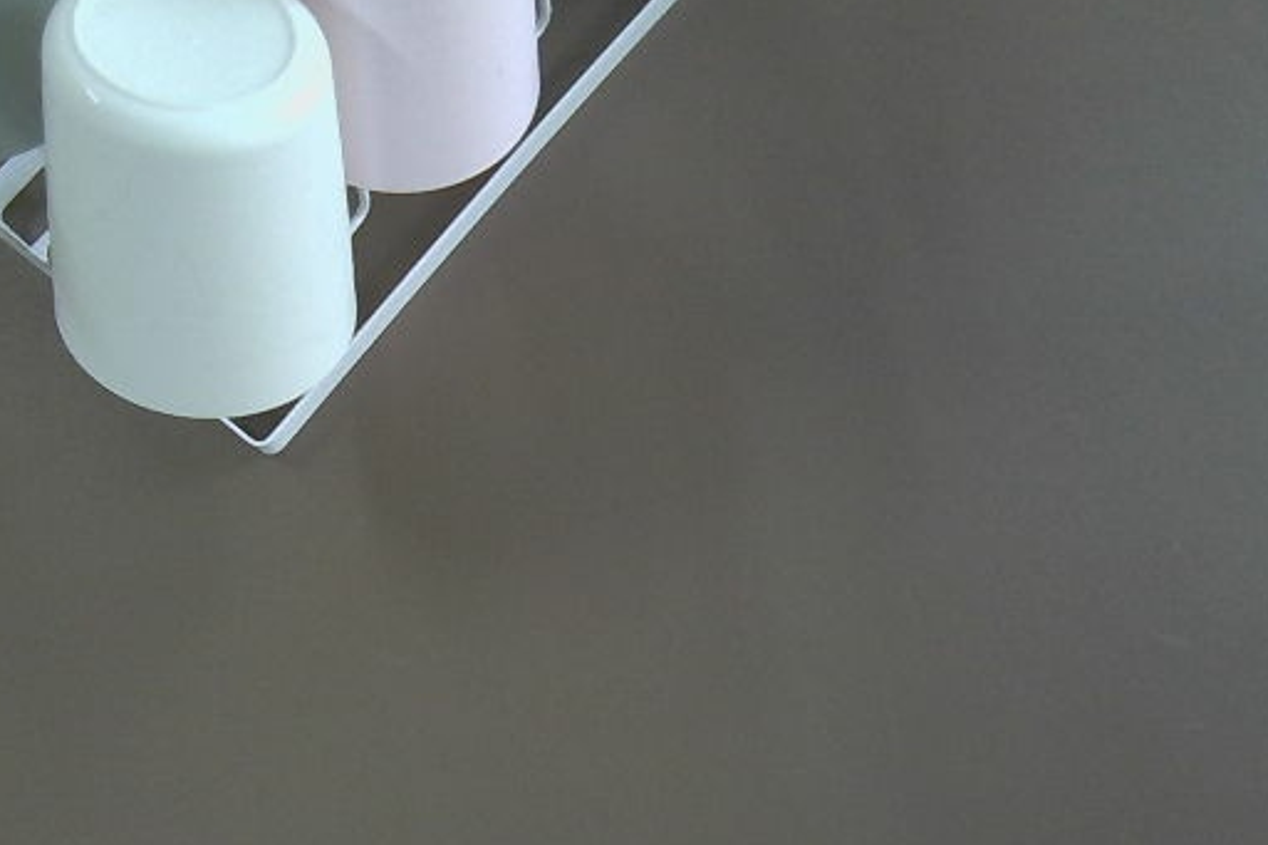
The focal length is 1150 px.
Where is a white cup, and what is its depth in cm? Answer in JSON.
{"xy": [201, 258], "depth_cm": 22.7}
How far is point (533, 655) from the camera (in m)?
0.335
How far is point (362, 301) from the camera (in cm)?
34.5
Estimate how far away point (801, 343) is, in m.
0.340
